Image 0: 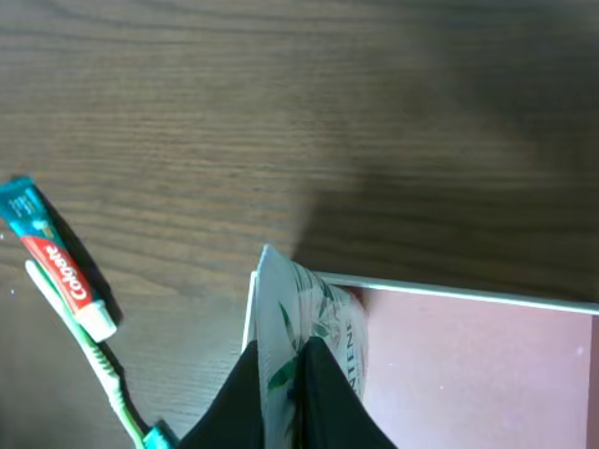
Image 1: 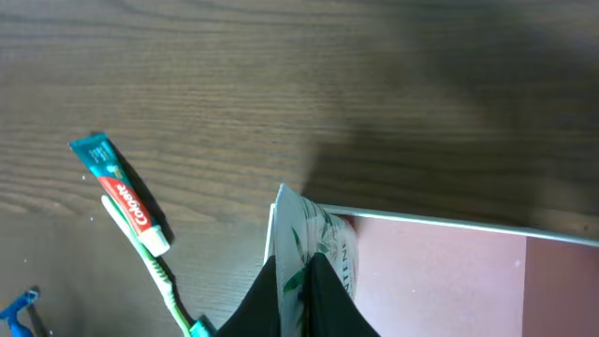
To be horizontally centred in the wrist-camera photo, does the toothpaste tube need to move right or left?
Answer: right
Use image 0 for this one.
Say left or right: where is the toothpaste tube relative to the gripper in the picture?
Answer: left
